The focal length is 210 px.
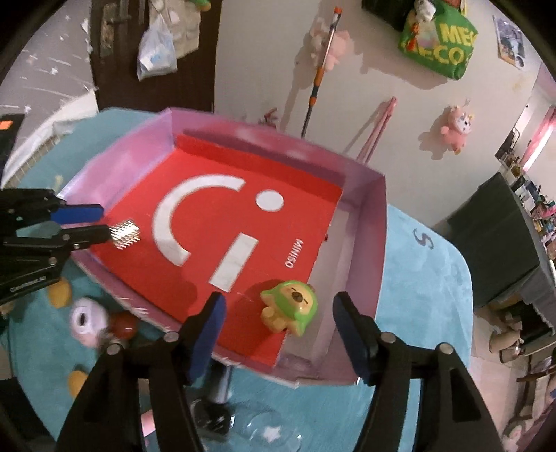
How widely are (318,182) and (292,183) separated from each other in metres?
0.04

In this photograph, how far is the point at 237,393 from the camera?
14.2 centimetres

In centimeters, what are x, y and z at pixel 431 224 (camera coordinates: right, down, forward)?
(109.0, -12.0, 123.6)

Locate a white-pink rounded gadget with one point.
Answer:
[87,321]

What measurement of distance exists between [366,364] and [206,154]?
299 millimetres

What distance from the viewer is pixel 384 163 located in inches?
42.92

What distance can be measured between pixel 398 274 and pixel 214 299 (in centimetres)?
21.9

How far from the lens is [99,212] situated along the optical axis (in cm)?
15.2

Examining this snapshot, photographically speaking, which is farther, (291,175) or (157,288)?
(291,175)

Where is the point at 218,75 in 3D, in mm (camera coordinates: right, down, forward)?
(-385, -1055, 1018)

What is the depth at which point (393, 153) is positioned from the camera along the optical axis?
1.01 m

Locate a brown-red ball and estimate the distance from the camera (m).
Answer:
(123, 323), 0.135 m

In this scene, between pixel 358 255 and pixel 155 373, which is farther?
pixel 358 255

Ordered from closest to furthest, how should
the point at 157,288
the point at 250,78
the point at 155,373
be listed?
the point at 155,373 < the point at 157,288 < the point at 250,78

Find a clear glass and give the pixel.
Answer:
(271, 433)

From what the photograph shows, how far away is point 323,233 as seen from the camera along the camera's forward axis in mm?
235

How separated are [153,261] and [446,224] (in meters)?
1.65

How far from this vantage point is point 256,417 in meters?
0.13

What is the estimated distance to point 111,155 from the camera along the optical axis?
0.18 meters

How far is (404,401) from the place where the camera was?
4.1cm
